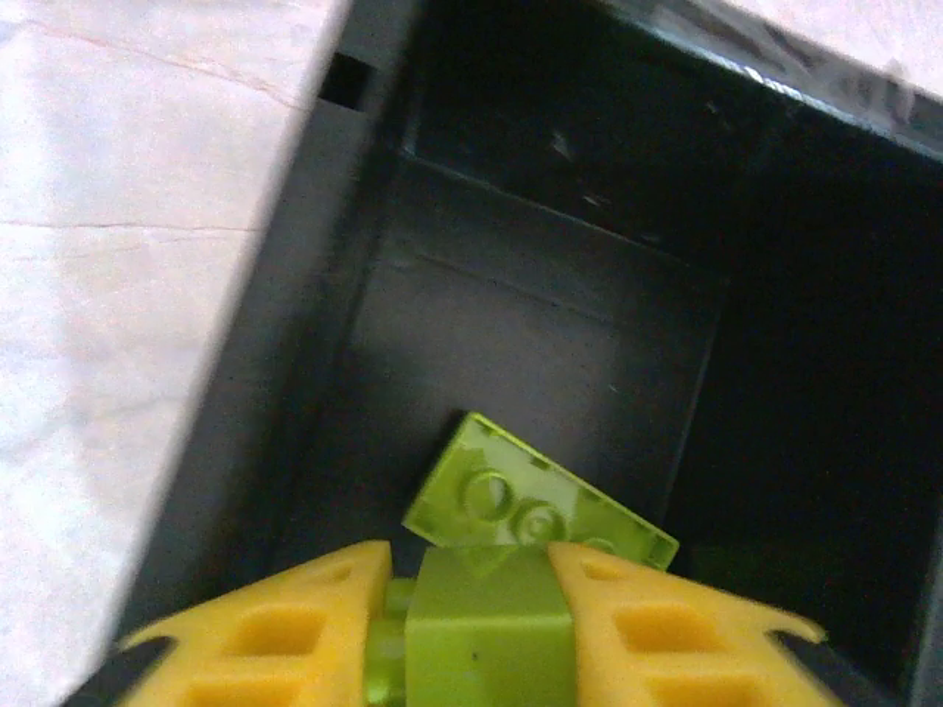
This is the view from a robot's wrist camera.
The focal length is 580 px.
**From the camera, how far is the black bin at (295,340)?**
about 2.9 in

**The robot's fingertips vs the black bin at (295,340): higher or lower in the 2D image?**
lower

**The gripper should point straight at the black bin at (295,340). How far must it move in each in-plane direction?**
0.9 in to the left / 1.6 in up

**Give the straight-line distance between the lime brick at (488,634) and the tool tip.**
about 1.1 in

